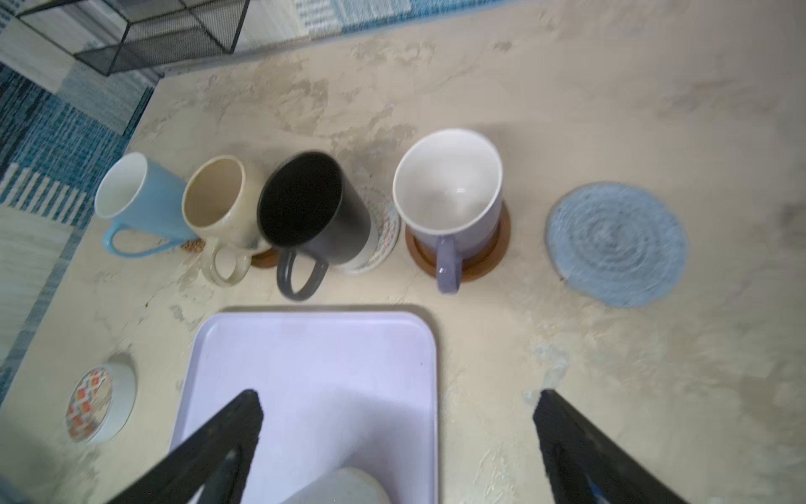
Question: How much left-right adjustment before the fingers are lined up with the bare blue-grey coaster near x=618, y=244?
A: left: 199 mm
B: right: 199 mm
Answer: B

Question: Along the line the hand is pointing, how far ahead of the fingertips does the bare blue-grey coaster lie?
A: 374 mm
B: 172 mm
Answer: B

